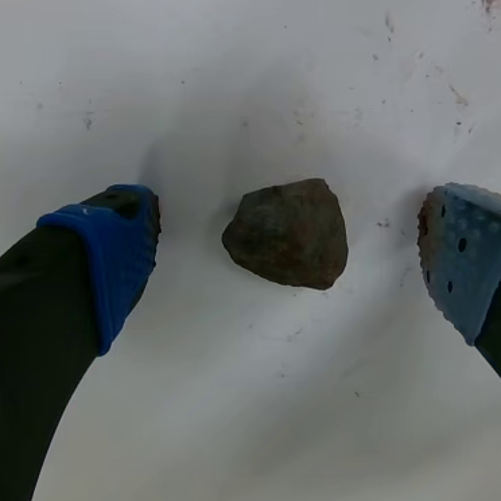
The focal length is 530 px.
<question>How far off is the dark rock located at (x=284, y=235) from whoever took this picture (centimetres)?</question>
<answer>9.8 centimetres</answer>
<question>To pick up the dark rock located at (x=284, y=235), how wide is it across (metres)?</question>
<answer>0.025 metres</answer>
